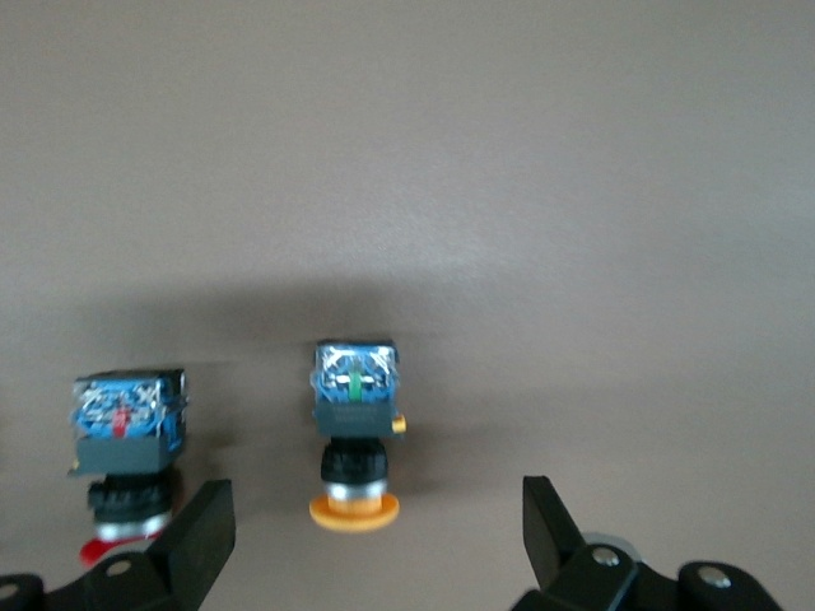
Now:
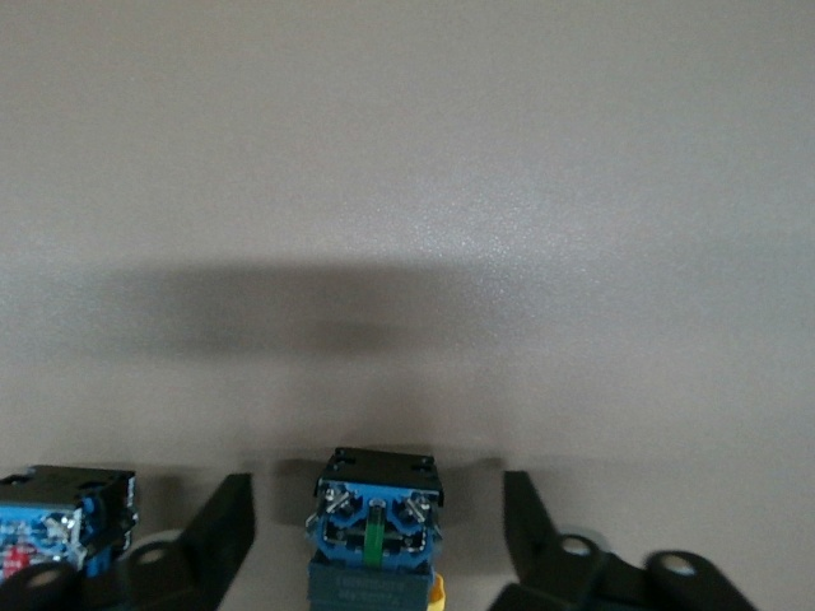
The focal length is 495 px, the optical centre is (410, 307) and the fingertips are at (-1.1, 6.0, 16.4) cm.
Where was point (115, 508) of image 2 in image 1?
[177, 388]
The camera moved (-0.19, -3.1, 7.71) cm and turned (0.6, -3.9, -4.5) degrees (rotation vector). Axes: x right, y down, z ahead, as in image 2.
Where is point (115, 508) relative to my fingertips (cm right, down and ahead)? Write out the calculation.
Match in image 1: (177, 388)
Lens distortion: small
Corrected for the turn = (177, 388) rotated by (-0.6, 3.9, 4.5) degrees = (211, 374)
Disparity in y = 374 - 508 = -134 px
Pixels from centre = 374 - 307 = 67 px
Depth = (focal length · move down - pixels from centre · move ahead) / disparity = (495 · (-3.1) - 67 · 7.71) / (-134) = (-1534.5 - 516.57) / (-134) = -2051.07 / (-134) = 15.3 cm
Right of the camera ≈ -9.3 cm
Down from the camera ≈ 6.3 cm
Offset = (right, down, depth) - fingertips = (-9.3, 6.3, 15.3) - (-1.1, 6.0, 16.4) = (-8.2, 0.3, -1.1) cm
If I closed now, would that point be between the fingertips? no
